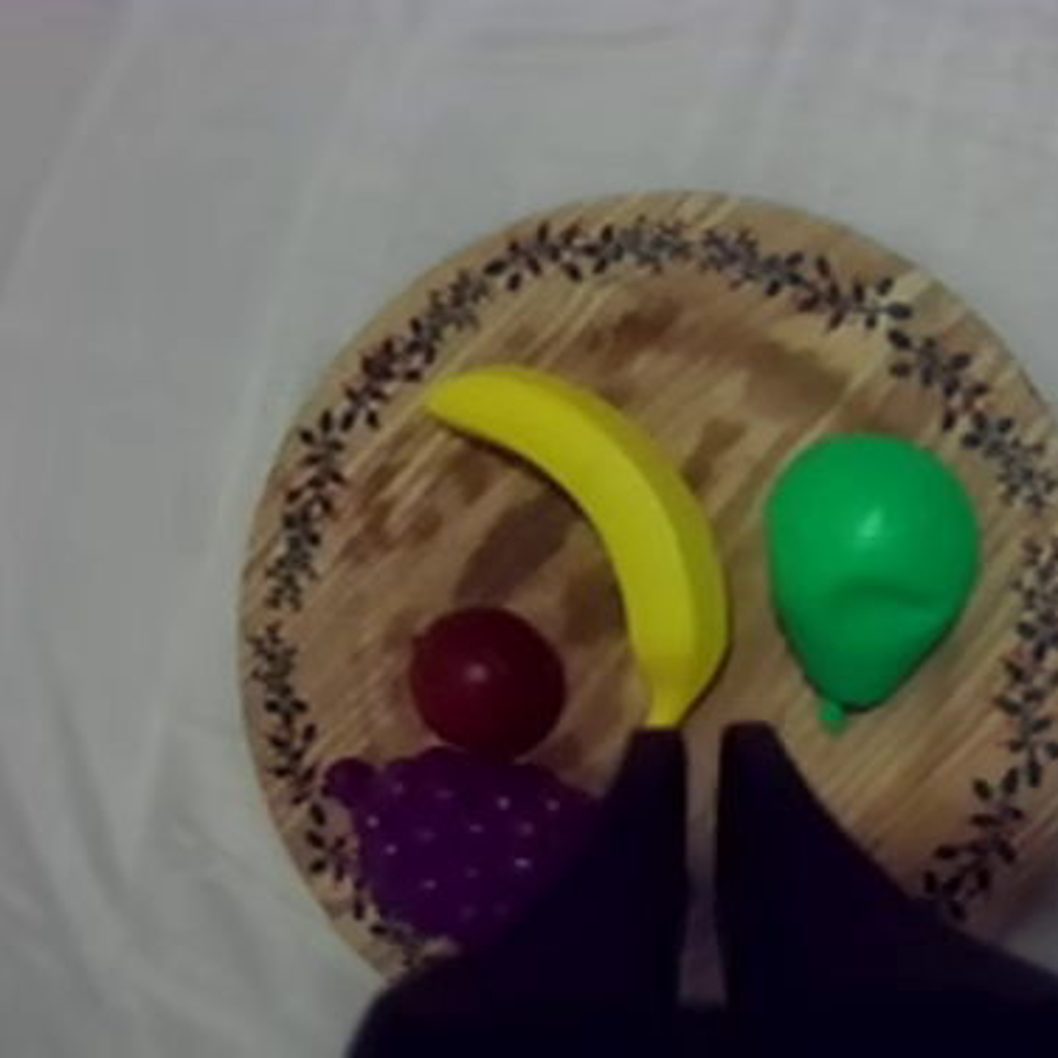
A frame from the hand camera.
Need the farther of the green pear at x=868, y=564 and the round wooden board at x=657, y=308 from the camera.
The round wooden board.

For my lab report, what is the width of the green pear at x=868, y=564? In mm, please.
About 68 millimetres.

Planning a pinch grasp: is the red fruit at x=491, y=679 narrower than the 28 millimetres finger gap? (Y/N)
N.

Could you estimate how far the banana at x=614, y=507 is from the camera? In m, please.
About 0.358 metres.

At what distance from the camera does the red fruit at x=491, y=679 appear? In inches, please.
About 14.1 inches.

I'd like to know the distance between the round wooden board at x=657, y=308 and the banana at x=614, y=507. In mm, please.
About 87 millimetres.

